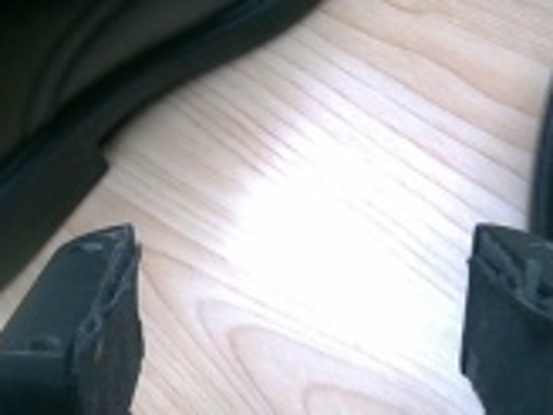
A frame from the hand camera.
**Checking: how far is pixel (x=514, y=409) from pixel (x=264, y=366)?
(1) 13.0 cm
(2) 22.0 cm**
1

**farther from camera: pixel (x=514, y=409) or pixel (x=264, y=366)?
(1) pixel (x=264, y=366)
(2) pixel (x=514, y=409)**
1

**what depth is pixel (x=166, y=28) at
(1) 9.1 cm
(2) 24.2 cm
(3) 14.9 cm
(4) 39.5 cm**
2

